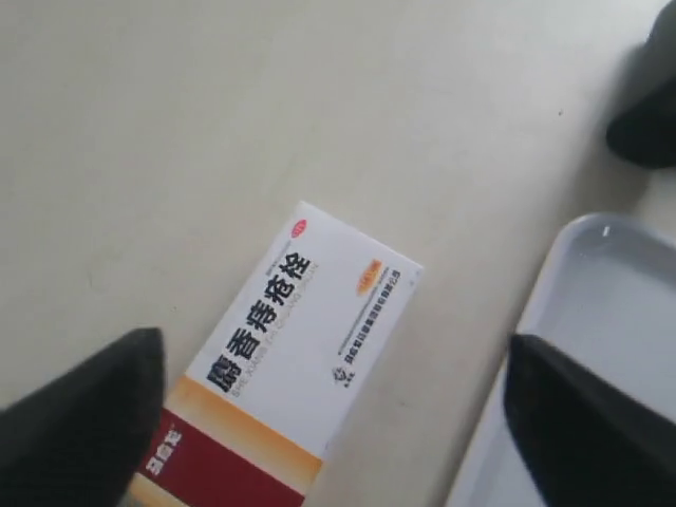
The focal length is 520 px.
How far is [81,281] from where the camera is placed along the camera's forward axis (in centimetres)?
24.1

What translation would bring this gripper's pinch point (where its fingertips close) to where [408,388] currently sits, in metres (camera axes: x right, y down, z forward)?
(0.030, 0.037, 0.107)

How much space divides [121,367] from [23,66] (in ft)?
0.849

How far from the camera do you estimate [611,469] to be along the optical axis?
77mm

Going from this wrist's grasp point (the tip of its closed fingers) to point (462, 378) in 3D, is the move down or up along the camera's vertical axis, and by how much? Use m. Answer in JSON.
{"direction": "down", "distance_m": 0.033}

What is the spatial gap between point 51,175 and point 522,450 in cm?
24.7

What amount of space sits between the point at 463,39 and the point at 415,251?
0.135 meters

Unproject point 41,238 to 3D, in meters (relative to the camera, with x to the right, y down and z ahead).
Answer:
(-0.139, 0.004, 0.249)

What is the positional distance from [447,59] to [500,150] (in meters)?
0.063

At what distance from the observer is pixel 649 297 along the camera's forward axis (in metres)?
0.244

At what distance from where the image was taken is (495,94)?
287 millimetres

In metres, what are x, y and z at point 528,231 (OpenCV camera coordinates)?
(0.094, 0.001, 0.254)

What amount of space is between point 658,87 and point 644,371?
0.133 meters

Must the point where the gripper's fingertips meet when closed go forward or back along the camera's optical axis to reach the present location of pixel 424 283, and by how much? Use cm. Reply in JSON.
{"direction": "forward", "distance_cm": 12.4}

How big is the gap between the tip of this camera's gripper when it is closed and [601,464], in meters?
0.056

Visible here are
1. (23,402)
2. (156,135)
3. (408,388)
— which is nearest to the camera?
(23,402)

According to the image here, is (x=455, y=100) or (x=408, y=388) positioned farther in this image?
(x=455, y=100)

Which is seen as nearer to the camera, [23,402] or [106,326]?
[23,402]

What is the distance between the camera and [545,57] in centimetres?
29.7

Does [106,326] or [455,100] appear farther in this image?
[455,100]

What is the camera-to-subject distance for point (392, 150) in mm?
272

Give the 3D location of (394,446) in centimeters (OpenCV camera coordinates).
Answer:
(2.4, 9.0, 21.8)

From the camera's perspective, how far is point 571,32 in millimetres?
304

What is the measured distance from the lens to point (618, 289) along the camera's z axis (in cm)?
24.4

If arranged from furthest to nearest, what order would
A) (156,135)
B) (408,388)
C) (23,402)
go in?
(156,135), (408,388), (23,402)

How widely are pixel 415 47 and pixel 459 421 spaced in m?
0.201

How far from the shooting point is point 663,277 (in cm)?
24.7
